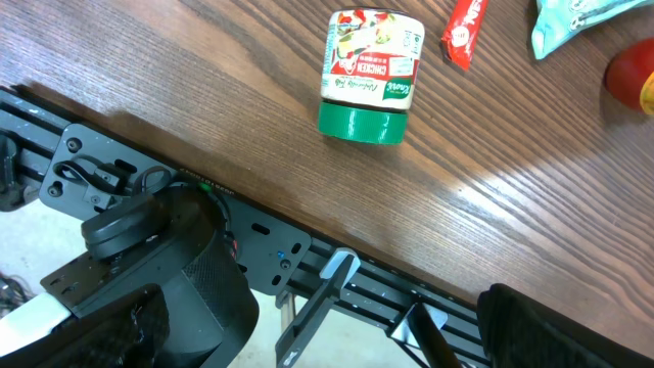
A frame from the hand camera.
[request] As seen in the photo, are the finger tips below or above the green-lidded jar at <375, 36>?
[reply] below
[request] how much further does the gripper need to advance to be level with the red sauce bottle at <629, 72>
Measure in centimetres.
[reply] 23.2
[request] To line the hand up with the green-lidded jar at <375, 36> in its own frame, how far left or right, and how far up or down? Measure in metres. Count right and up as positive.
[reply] [0.031, 0.065]
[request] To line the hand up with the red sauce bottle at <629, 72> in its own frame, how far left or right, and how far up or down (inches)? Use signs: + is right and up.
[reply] [10.5, 1.4]
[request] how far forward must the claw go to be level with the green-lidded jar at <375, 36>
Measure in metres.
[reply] 0.156
